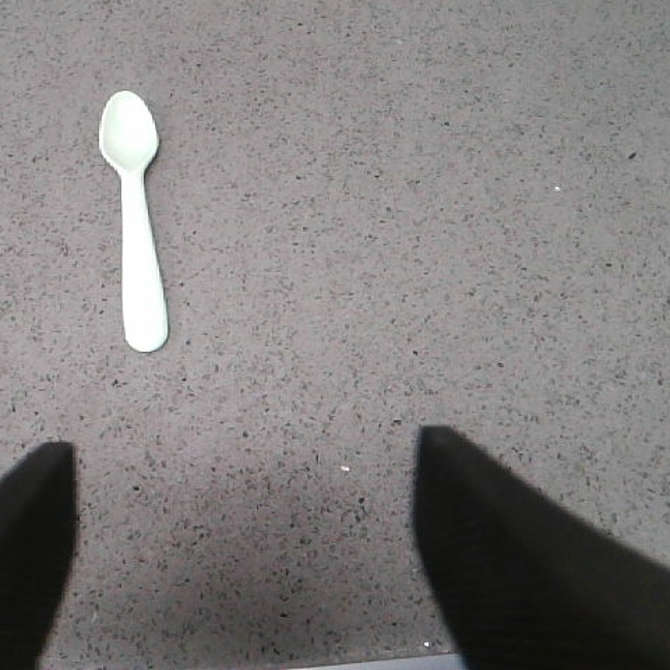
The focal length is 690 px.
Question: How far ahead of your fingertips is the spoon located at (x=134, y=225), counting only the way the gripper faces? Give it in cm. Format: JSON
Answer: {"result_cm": 25.3}

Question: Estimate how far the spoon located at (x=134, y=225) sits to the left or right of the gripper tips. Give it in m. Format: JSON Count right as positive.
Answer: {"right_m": -0.053}

